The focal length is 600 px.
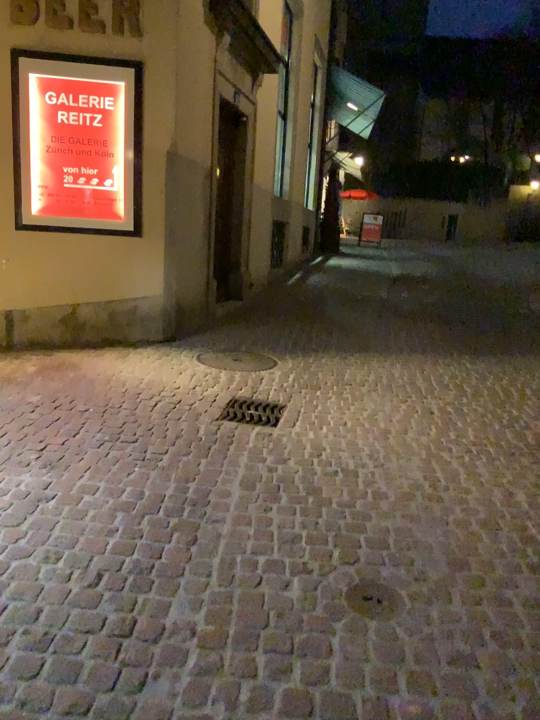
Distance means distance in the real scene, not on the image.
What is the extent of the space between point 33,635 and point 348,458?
1.89m

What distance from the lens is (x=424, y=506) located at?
2730 millimetres

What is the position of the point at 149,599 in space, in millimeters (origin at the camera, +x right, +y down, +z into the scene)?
(-399, 823, 1989)

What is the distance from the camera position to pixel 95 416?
3.62m

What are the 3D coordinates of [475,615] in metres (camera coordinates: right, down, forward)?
(0.69, 0.88, 2.00)

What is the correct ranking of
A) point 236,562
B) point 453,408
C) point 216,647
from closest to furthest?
1. point 216,647
2. point 236,562
3. point 453,408

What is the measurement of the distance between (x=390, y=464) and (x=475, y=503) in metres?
0.54

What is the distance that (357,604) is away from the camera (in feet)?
6.66

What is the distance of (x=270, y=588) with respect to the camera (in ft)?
6.90

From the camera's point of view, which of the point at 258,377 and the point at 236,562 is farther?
the point at 258,377

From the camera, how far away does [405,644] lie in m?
1.85

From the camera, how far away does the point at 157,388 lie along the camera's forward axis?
4.27 m

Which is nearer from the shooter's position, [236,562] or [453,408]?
[236,562]

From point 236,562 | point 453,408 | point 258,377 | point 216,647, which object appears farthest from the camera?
point 258,377

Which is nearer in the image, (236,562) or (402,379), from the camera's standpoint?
(236,562)

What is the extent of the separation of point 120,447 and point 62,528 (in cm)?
87

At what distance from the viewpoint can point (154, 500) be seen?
2.64 metres

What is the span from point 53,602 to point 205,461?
4.19 ft

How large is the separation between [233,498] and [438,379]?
8.64ft

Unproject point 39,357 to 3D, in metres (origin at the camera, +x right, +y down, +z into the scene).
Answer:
(-1.88, 0.04, 4.88)

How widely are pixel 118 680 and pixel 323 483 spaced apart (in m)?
1.48

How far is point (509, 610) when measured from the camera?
2.03m

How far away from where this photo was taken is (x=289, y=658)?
1.77 meters
